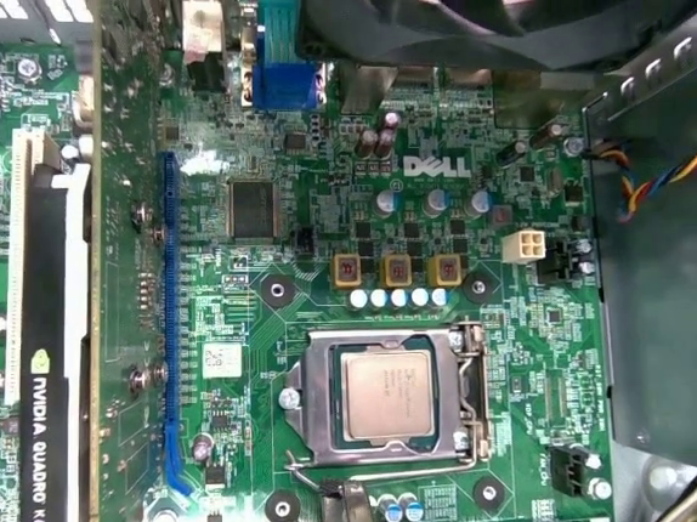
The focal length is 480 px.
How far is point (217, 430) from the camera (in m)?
0.164
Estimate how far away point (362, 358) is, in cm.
16.7
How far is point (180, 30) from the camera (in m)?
0.164
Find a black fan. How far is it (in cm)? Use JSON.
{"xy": [543, 35], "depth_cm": 12.8}
